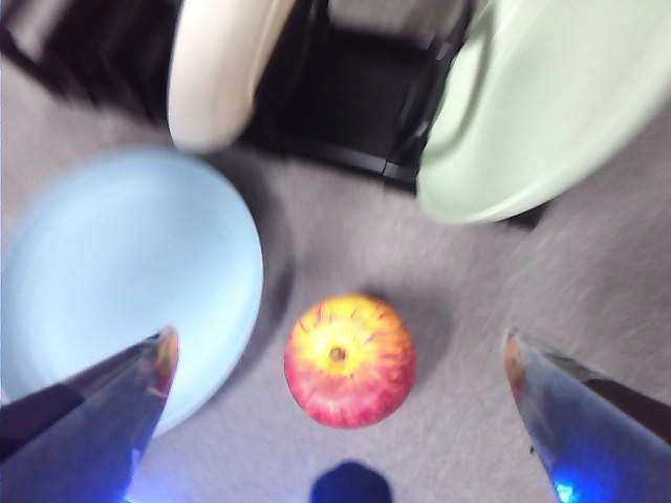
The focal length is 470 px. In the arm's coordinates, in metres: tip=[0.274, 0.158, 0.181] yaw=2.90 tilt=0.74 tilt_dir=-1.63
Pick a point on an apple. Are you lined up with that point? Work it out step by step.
Apple: pixel (350, 364)
Spot straight below the gripper: (375, 376)
Error right in the image: about -0.013 m
Error up in the image: about 0.006 m
Image right, in the arm's axes = (cos(yaw), sin(yaw)) = (cos(2.90), sin(2.90)) = (-0.971, 0.239)
Image up, in the arm's axes = (-sin(yaw), cos(yaw)) = (-0.239, -0.971)
Move = error right * image right + error up * image up = -0.013 * (-0.971, 0.239) + 0.006 * (-0.239, -0.971) = (0.011, -0.009) m
New position = tip + move = (0.274, 0.158) + (0.011, -0.009) = (0.285, 0.149) m
Length of the move = sqrt(0.011^2 + (-0.009)^2) = 0.014 m
Lined up (within 0.02 m)? 0.014 < 0.02, so yes
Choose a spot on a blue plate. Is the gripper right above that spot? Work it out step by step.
Blue plate: pixel (143, 245)
Spot straight below the gripper: (375, 376)
Error right in the image: about -0.175 m
Error up in the image: about 0.098 m
Image right, in the arm's axes = (cos(yaw), sin(yaw)) = (cos(2.90), sin(2.90)) = (-0.971, 0.239)
Image up, in the arm's axes = (-sin(yaw), cos(yaw)) = (-0.239, -0.971)
Move = error right * image right + error up * image up = -0.175 * (-0.971, 0.239) + 0.098 * (-0.239, -0.971) = (0.147, -0.137) m
New position = tip + move = (0.274, 0.158) + (0.147, -0.137) = (0.421, 0.021) m
Length of the move = sqrt(0.147^2 + (-0.137)^2) = 0.201 m
Lined up (within 0.02 m)? 0.201 >= 0.02, so no
